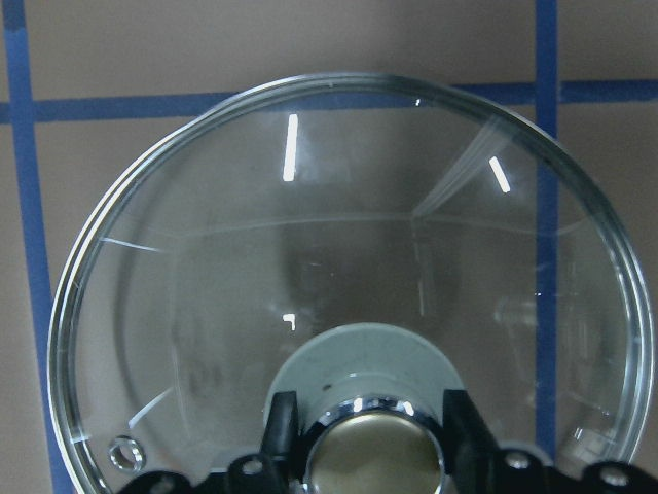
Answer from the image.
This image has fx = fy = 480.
Q1. In this picture, how far from the camera is the surface at (430, 148)? (Unit: millimeters)
A1. 217

Q2. Is the surface at (571, 198) less than 300 mm away from where the picture was taken? (yes/no)
A2. Yes.

Q3. What is the direct line distance between the surface at (430, 148) and the surface at (27, 305)? (Unit: millimeters)
A3. 202

Q4. How far away does the surface at (588, 146) sit from the point where this was shot? (Unit: millimeters)
A4. 220

Q5. What's the camera's distance to the surface at (55, 468)? (Unit: millimeters)
A5. 233

